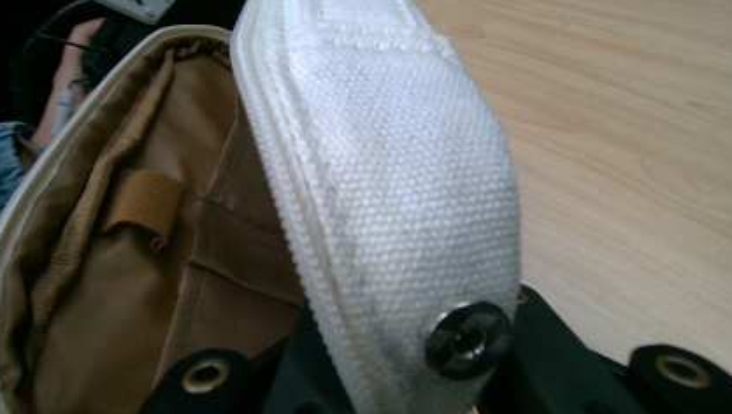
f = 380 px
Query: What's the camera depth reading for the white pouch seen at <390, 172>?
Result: 2.5 inches
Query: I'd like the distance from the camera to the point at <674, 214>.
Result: 8.1 inches
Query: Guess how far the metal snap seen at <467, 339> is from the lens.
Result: 2.4 inches
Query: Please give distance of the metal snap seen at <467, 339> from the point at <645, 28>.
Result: 14.3 inches
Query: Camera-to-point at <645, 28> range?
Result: 12.1 inches
